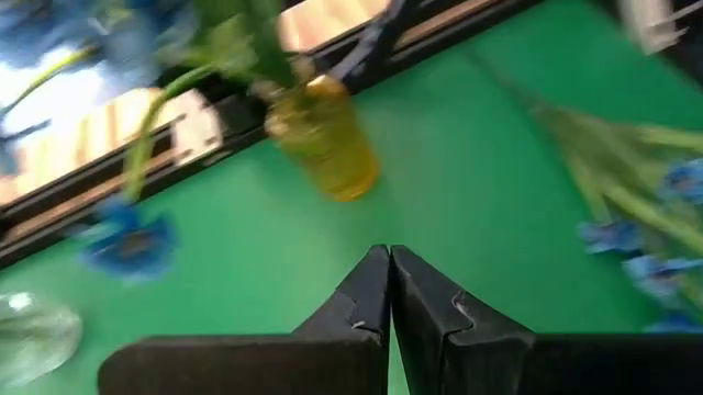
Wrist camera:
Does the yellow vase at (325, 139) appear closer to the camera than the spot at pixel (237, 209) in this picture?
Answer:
Yes.
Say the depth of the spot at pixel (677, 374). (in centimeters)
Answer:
3.5 centimeters.
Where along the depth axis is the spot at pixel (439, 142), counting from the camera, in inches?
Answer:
12.7 inches.
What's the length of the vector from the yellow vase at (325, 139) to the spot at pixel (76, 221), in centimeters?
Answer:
32.4 centimeters.
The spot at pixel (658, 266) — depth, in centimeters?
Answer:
21.3 centimeters.
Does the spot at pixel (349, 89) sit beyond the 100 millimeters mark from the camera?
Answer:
Yes.
